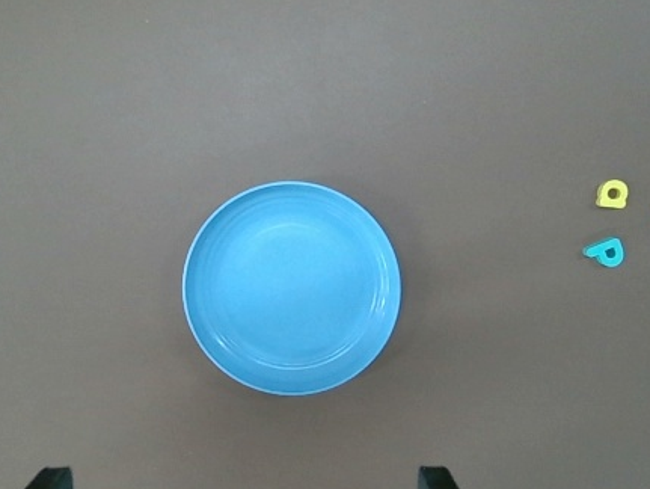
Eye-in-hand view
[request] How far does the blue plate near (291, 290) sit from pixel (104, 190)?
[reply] 198 mm
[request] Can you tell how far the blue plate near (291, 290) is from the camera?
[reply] 547 mm
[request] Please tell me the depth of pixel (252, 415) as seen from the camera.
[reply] 566 mm
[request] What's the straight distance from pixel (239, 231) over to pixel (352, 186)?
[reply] 112 mm
